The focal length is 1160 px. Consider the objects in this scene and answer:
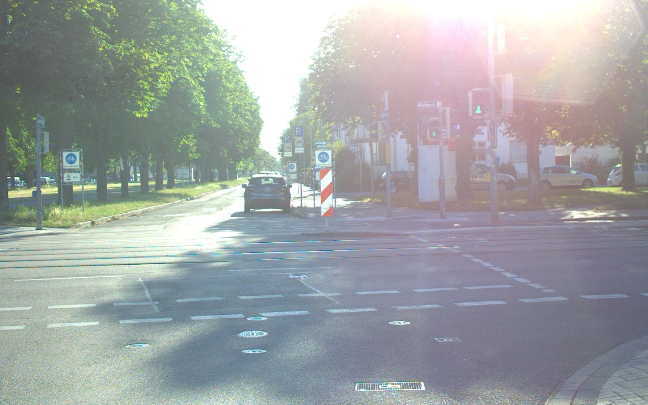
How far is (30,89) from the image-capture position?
4186 centimetres

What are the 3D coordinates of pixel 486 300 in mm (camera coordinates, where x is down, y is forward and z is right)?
(1115, 12692, 1802)

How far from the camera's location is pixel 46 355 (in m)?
9.80

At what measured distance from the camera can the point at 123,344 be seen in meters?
10.2

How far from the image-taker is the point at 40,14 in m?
37.5

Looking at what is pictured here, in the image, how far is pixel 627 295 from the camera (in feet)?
42.2

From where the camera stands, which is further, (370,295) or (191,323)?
(370,295)

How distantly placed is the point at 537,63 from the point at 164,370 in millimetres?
26931

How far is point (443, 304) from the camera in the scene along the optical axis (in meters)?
12.5

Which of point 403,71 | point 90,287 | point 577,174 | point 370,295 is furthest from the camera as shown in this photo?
point 577,174

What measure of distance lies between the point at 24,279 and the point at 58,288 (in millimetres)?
1439

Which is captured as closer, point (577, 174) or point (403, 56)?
point (403, 56)

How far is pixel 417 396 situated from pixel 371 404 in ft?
1.39

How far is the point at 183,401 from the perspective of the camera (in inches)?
306

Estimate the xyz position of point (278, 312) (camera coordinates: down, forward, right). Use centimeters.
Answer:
(118, 1202, -45)

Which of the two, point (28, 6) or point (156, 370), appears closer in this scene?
point (156, 370)

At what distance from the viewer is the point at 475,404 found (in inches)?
300

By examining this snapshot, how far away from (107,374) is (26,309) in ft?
14.0

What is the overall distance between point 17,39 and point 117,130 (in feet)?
84.2

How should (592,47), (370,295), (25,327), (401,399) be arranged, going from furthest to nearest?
(592,47) > (370,295) > (25,327) > (401,399)

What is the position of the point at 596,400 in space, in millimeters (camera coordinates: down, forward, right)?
(1335, 7679, 1822)

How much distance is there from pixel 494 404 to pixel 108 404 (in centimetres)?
256

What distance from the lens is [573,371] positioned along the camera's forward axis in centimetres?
878
